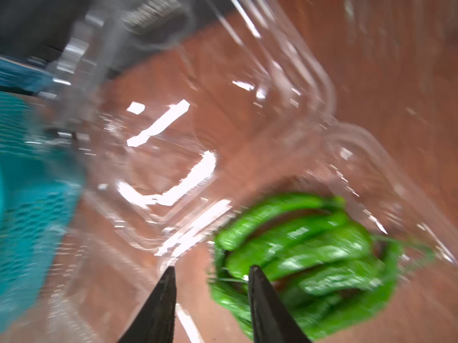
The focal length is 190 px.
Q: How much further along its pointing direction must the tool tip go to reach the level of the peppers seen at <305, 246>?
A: 1.9 in
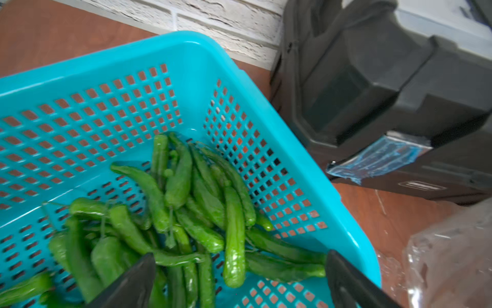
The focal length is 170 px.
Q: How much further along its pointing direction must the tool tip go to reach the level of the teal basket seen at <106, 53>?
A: 4.1 in
